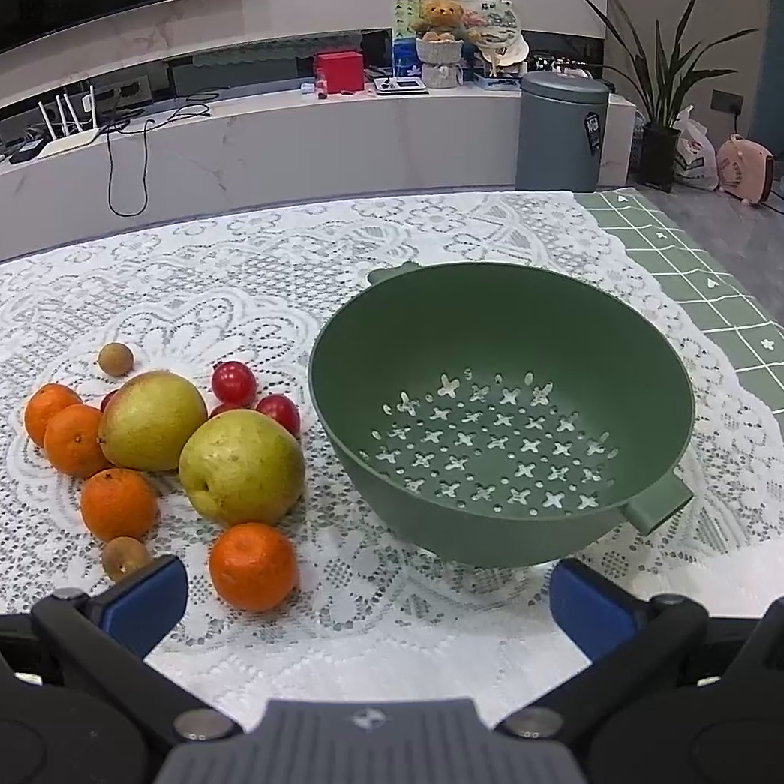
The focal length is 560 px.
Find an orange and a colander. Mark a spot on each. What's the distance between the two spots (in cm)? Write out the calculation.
Orange: at (251, 561), depth ≈ 25.6 cm
Colander: at (506, 413), depth ≈ 36.2 cm
Gap across the image ≈ 16.2 cm
Depth gap = 36.2 - 25.6 = 10.6 cm
Total distance = sqrt(gap across the image^2 + depth gap^2) = sqrt(16.2^2 + 10.6^2) = 19.4 cm
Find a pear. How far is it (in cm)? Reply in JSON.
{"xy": [147, 422], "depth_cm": 30.5}
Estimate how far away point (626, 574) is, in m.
0.274
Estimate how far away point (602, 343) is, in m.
0.324
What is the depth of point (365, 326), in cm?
32.6
